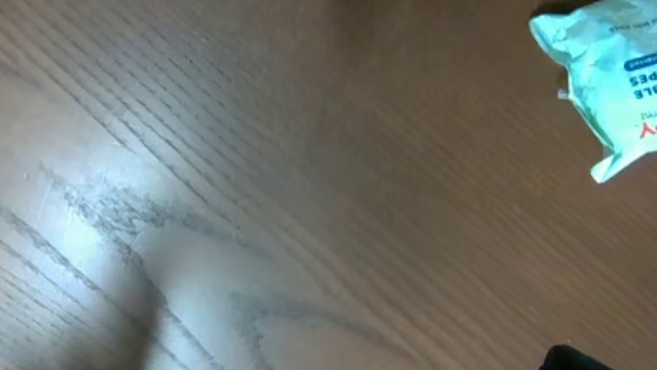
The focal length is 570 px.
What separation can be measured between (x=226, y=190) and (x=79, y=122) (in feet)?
0.271

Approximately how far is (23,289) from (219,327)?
0.364 ft

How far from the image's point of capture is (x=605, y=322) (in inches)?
13.09

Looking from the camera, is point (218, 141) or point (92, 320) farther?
point (92, 320)

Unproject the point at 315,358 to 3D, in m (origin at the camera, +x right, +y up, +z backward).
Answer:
(-0.008, -0.099, -0.324)

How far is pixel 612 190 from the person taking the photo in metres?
0.310

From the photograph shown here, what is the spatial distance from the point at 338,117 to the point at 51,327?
0.198m

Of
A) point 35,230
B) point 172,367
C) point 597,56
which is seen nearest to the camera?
point 597,56

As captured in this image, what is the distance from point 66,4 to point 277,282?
7.00 inches

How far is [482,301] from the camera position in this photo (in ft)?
1.057

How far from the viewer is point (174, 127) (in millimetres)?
278

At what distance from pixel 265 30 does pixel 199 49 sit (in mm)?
33

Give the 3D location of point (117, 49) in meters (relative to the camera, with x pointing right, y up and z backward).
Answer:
(-0.103, 0.066, -0.265)

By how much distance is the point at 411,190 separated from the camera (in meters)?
0.300

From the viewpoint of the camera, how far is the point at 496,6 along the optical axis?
10.90 inches

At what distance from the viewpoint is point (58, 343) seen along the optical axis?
307 mm

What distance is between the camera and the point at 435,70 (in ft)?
0.928

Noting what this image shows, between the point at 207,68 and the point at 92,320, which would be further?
the point at 92,320

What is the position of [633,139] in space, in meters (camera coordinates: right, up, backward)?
(0.131, 0.020, -0.259)

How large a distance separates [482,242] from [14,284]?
0.256 m

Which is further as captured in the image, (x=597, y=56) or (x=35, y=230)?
(x=35, y=230)

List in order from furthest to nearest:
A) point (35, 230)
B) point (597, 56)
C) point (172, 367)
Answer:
point (172, 367) > point (35, 230) > point (597, 56)

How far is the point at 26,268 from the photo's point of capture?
0.292m
